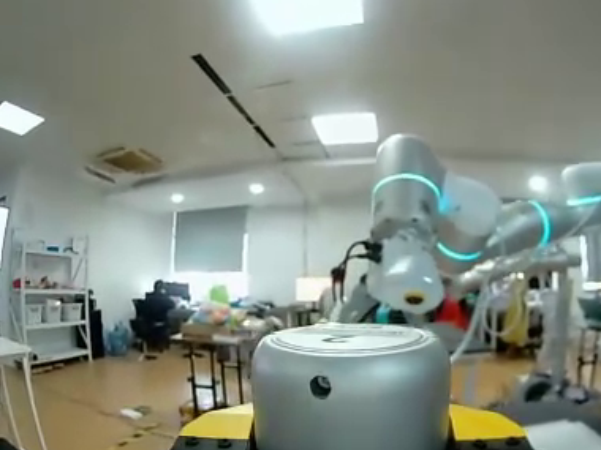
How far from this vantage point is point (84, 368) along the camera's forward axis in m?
3.392

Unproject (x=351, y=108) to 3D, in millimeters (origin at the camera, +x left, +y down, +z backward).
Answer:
(-438, -1086, -2935)

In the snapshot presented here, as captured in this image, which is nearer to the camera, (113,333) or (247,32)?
(247,32)

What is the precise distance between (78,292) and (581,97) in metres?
6.228

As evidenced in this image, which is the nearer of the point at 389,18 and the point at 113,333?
the point at 389,18

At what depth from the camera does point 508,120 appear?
274.4 cm

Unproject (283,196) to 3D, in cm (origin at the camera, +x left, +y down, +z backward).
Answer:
(26.9, -45.3, -533.1)

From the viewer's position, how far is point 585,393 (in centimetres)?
127.2

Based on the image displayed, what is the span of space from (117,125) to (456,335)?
11.595ft

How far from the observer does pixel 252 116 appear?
121.87 inches

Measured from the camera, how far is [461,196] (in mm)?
471

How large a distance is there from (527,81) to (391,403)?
2949 millimetres

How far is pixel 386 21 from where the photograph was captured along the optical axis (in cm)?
180.3

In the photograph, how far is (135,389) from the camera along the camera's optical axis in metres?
2.906

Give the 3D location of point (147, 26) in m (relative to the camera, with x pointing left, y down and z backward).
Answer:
(1.057, -1.323, -1.764)

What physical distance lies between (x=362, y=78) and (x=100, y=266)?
4.579 metres

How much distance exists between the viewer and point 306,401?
6.8cm

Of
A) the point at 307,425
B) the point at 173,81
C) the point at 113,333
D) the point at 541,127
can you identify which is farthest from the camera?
the point at 113,333

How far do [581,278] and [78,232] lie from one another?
8.046 meters

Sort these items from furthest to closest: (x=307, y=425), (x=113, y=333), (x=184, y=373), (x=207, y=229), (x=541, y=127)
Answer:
(x=207, y=229)
(x=113, y=333)
(x=184, y=373)
(x=541, y=127)
(x=307, y=425)

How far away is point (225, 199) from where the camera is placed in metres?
5.361

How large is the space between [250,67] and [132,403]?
3002 mm

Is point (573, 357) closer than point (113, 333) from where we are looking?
Yes
